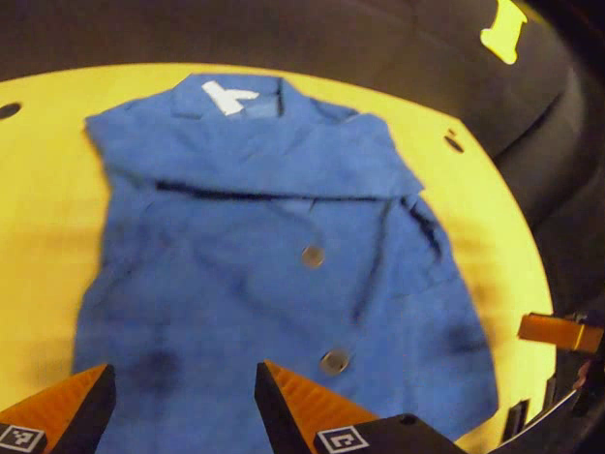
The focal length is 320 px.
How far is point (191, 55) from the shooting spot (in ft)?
1.580

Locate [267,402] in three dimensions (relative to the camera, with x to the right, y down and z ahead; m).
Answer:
(-0.009, 0.087, 0.118)

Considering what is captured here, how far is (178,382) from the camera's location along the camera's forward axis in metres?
0.190

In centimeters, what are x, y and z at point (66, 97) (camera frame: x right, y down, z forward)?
(-36.7, -27.7, 37.5)

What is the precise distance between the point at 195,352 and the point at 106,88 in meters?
0.503

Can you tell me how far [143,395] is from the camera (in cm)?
17.4

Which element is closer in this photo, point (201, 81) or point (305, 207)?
point (305, 207)

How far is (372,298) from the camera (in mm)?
282

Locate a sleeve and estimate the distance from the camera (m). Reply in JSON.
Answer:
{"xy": [262, 163], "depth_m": 0.346}

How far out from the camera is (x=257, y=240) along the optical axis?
285 mm

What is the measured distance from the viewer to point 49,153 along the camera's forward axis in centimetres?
29.1

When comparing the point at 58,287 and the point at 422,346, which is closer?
the point at 58,287

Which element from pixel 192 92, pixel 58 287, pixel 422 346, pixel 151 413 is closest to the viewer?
pixel 151 413

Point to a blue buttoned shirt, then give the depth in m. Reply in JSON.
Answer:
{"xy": [262, 294], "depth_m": 0.255}

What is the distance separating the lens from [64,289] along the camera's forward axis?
0.673 feet

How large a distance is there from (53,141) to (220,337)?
367 millimetres

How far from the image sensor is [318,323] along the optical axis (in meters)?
0.255

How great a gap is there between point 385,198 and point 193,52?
44.5 centimetres

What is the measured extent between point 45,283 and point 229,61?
540mm
